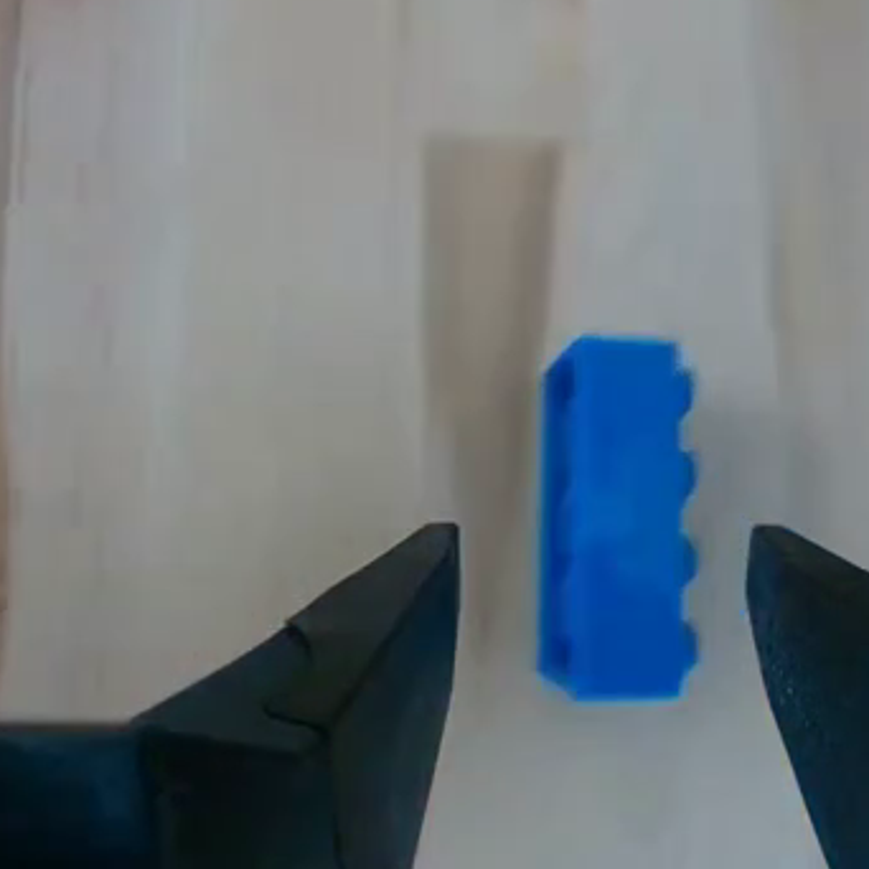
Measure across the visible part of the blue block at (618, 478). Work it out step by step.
Physical size ≈ 6.5 cm
Endpoints: (618, 336), (618, 702)
Size in the image = 702 − 336 = 366 px
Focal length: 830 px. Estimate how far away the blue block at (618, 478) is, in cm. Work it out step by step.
Depth = focal length × physical size ÷ size in the image = 830 × 6.5 ÷ 366 = 14.7 cm
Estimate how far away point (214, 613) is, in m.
0.160
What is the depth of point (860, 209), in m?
0.204
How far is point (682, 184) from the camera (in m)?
0.195
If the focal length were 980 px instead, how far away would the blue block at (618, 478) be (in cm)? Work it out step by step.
Depth = focal length × physical size ÷ size in the image = 980 × 6.5 ÷ 366 = 17.4 cm
